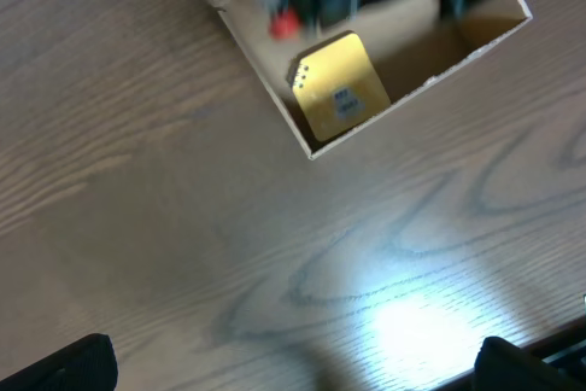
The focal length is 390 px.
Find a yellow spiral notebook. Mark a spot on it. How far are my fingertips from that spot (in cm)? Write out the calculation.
Where the fingertips would meet: at (287, 356), depth ≈ 9.5 cm
Yellow spiral notebook: at (338, 86), depth ≈ 38.2 cm
Forward = object depth - fingertip depth = 38.2 - 9.5 = 28.7 cm
Right of the fingertips ≈ 4.7 cm
Down from the fingertips ≈ -16.2 cm
Total distance = sqrt(forward^2 + right^2 + down^2) = sqrt(28.7^2 + 4.7^2 + (-16.2)^2) = 33.3 cm
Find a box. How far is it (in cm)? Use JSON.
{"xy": [421, 46], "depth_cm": 38.1}
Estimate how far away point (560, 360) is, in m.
0.39
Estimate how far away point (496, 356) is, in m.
0.09
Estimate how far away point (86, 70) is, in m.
0.41
